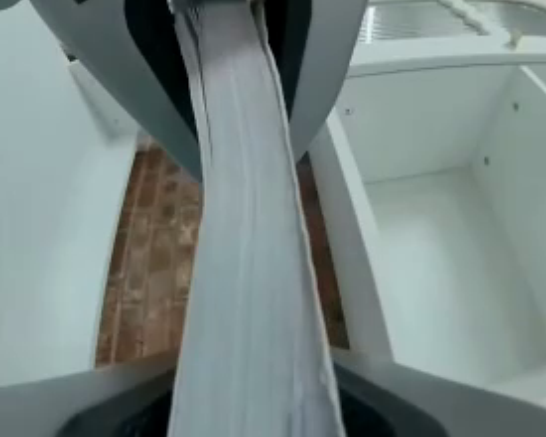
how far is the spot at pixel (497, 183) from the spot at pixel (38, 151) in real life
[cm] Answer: 84.4 centimetres
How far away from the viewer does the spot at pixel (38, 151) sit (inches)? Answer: 18.7 inches
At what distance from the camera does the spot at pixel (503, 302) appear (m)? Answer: 0.413 metres
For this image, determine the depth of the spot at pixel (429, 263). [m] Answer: 0.472 metres
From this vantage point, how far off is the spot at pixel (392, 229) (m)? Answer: 0.513 metres
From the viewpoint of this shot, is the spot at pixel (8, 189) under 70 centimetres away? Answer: yes
